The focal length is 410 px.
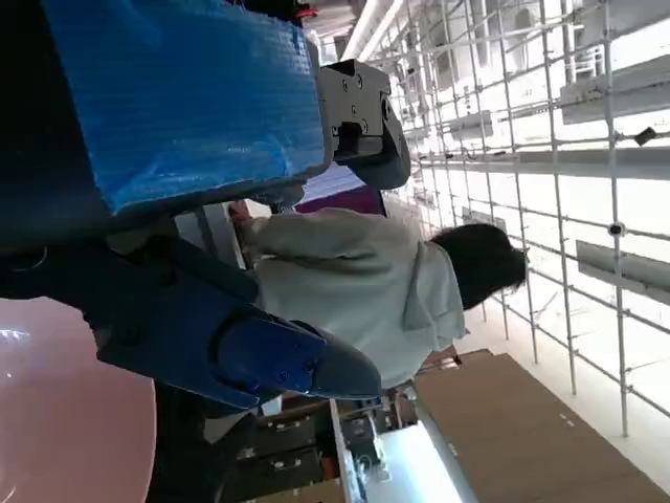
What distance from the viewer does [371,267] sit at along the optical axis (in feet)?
2.720

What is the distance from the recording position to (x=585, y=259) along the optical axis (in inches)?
137.80

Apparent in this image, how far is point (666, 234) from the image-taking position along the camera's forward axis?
9.095ft

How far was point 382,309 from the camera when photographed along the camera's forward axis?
0.833 meters

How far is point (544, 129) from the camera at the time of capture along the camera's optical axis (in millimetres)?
3591

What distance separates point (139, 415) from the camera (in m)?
0.318

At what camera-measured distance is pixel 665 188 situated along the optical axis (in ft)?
8.929

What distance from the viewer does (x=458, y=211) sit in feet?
17.579

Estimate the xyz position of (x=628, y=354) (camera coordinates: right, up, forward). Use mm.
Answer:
(2380, -811, 3278)

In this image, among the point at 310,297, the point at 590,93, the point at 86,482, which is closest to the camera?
the point at 86,482

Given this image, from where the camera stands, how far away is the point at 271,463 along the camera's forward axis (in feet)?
10.268

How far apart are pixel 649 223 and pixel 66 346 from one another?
139.92 inches

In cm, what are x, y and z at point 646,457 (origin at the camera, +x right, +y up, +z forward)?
(246.6, -160.2, 321.0)

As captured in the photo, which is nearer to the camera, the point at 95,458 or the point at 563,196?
the point at 95,458

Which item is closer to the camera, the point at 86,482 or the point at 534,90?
the point at 86,482

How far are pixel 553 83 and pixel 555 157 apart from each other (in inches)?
23.90

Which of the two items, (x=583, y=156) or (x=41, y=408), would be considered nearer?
(x=41, y=408)

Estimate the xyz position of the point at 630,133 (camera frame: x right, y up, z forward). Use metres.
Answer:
(2.051, 0.831, 2.805)

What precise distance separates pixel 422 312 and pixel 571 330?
145.64 inches

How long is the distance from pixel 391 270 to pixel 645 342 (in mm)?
3290

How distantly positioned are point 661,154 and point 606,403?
2198 mm

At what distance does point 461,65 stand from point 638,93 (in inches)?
91.07

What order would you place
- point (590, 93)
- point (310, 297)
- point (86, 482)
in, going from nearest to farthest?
1. point (86, 482)
2. point (310, 297)
3. point (590, 93)
